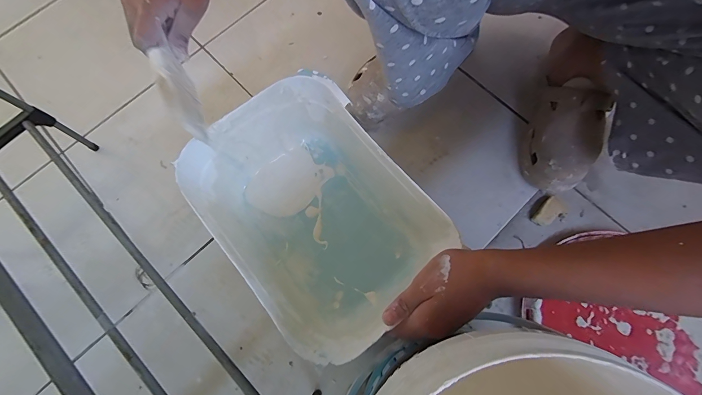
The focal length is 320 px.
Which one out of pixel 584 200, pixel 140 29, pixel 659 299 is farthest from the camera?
pixel 584 200

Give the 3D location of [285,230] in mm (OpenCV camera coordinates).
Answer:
(-101, 51, 492)

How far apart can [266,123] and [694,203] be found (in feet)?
2.364

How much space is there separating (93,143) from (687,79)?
0.806 metres

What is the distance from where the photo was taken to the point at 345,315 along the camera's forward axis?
456mm

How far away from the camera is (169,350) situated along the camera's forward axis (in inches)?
18.02

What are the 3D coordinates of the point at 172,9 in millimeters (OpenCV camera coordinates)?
(-194, -204, 346)

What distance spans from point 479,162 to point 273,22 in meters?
0.466

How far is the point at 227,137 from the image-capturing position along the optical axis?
0.408m

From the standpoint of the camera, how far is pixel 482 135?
539mm

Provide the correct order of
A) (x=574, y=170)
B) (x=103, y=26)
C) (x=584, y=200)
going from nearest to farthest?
(x=574, y=170), (x=584, y=200), (x=103, y=26)

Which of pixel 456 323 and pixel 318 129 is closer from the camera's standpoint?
pixel 456 323

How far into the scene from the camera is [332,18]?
60.5 centimetres

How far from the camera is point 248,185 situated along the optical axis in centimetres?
50.8

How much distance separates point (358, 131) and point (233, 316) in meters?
0.329

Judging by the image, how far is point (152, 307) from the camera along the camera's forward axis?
475 mm

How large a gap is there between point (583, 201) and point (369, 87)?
41.9 cm

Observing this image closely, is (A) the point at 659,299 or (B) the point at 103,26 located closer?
(A) the point at 659,299

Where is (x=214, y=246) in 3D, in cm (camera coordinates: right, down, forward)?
(-21.4, 7.8, 50.0)

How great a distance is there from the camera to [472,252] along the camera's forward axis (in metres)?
0.307

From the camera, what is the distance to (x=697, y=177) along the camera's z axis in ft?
1.165

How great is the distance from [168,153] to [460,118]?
50.4 cm
